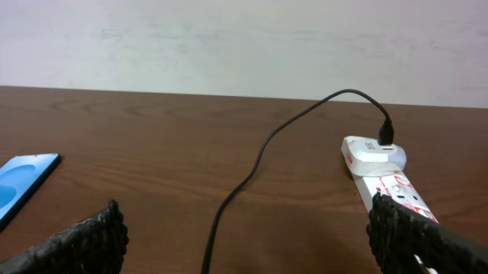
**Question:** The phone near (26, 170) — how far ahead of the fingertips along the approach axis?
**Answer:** ~23.5 cm

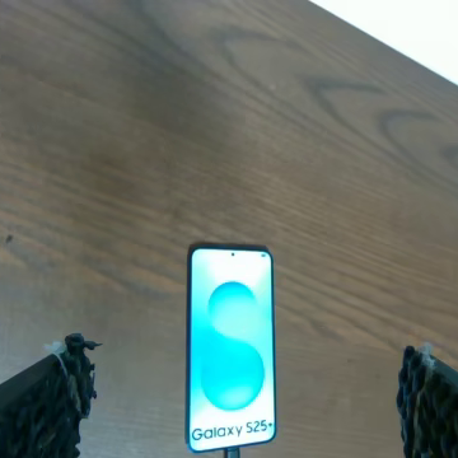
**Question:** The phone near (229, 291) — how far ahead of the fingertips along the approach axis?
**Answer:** ~21.4 cm

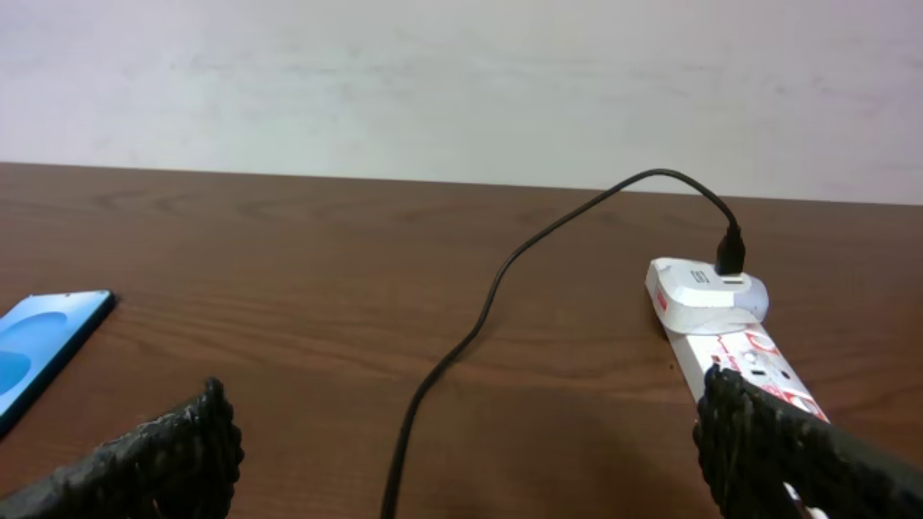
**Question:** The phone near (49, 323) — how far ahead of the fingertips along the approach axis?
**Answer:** ~23.5 cm

